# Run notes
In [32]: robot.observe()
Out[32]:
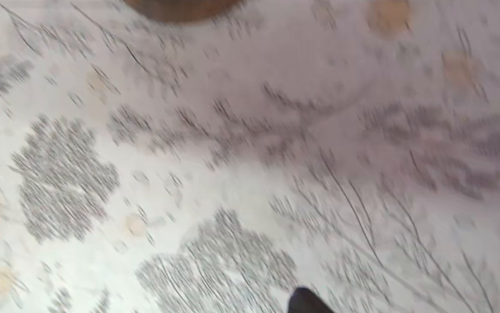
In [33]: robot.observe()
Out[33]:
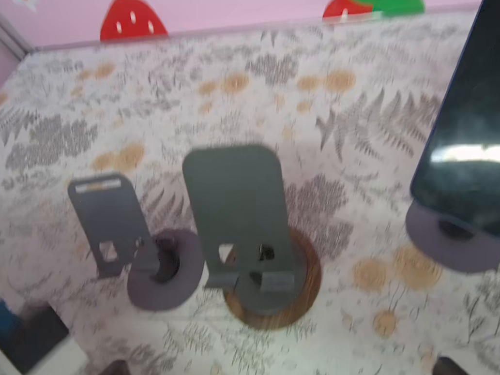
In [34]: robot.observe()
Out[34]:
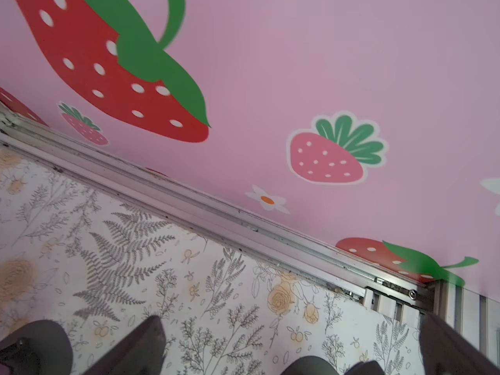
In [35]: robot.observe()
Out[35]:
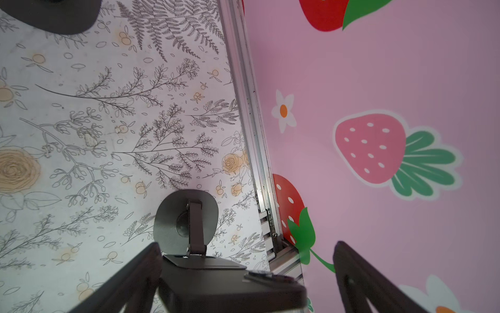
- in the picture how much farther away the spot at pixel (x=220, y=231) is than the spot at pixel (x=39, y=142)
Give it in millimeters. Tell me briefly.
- My estimate is 93mm.
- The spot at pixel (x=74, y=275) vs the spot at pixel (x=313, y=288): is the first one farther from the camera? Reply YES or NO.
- NO.
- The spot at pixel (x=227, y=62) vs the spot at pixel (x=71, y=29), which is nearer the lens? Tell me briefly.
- That would be the spot at pixel (x=71, y=29).
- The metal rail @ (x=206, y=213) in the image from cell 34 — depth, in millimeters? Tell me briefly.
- 385mm or so.
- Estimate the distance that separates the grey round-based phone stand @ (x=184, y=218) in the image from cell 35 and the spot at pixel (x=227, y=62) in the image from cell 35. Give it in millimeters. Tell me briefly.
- 211mm or so.
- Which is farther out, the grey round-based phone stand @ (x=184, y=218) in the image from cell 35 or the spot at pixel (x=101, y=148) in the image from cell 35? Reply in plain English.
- Farther: the grey round-based phone stand @ (x=184, y=218) in the image from cell 35
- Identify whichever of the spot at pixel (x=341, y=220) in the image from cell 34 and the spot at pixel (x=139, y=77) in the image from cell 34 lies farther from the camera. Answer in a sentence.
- The spot at pixel (x=341, y=220) in the image from cell 34 lies farther out.
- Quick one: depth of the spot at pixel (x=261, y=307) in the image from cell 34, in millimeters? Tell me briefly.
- Looks like 304mm.
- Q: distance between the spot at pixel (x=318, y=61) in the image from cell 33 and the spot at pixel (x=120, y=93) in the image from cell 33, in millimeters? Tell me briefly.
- I'd say 315mm.
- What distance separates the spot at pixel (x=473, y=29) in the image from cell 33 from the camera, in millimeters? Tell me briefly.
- Maybe 201mm.
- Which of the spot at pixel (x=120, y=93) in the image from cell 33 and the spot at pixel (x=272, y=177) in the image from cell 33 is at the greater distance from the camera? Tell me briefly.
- The spot at pixel (x=120, y=93) in the image from cell 33.
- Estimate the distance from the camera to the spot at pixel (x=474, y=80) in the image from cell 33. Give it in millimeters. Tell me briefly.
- About 202mm from the camera.
